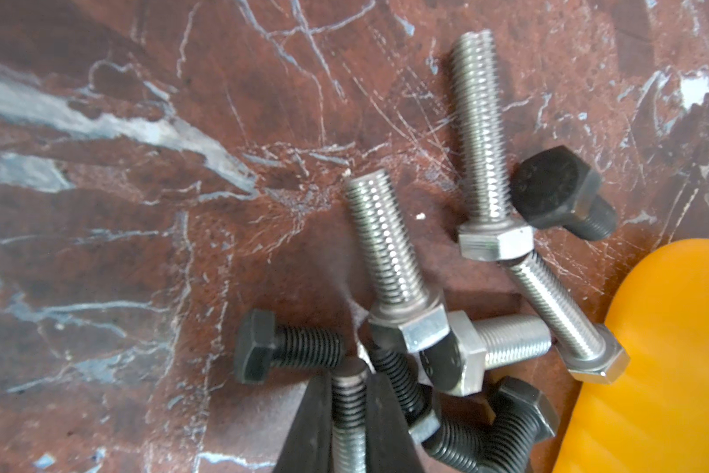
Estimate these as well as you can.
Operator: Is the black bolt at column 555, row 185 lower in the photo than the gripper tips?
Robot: No.
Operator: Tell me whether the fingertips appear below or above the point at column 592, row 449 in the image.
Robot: The fingertips appear above the point at column 592, row 449 in the image.
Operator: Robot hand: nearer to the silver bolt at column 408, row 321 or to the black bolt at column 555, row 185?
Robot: The answer is the silver bolt.
